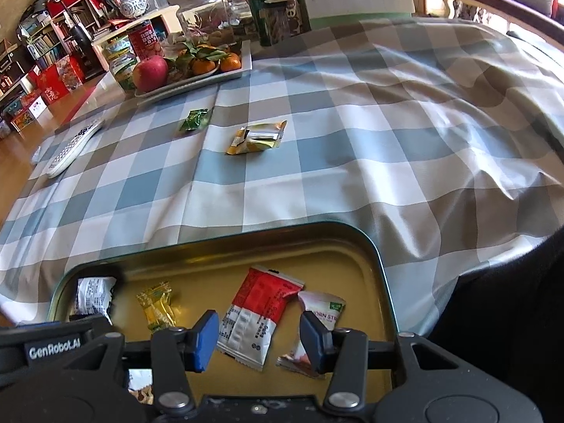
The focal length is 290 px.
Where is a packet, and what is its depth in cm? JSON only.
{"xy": [249, 323], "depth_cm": 20.9}
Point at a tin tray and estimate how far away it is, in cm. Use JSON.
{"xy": [333, 258], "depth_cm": 22.8}
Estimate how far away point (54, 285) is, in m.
0.311
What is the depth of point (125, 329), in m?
0.242
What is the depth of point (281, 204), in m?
0.292
